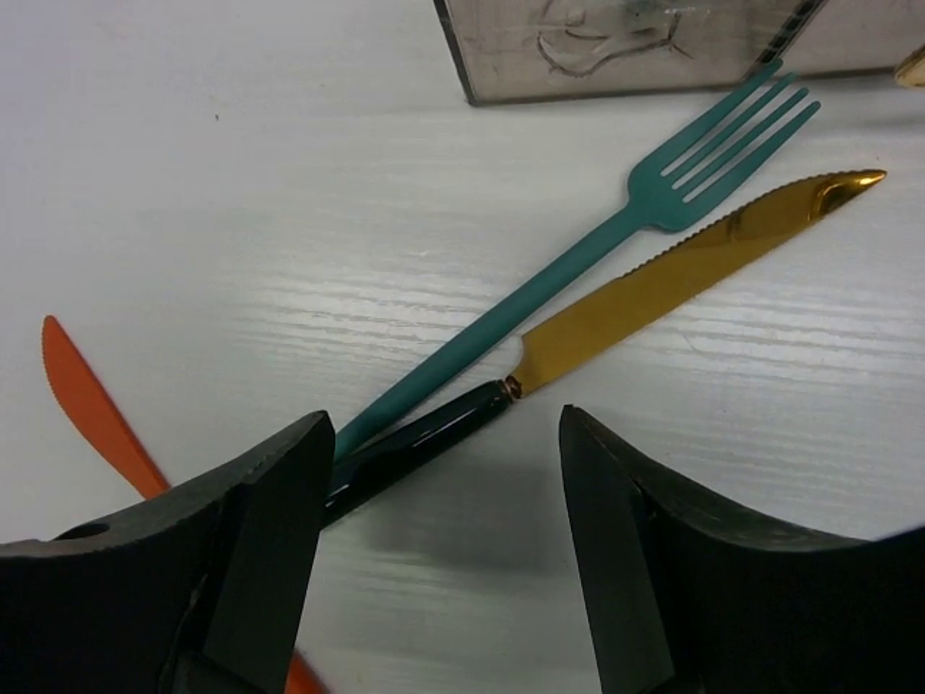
* **the teal fork at <578, 260> camera depth (cm):** 15.6
* **the black handle at <434, 437> fingertip range (cm):** 0.9
* **the teal fork at <578, 260> lateral offset from jaws (cm; count right as positive):** 3.6
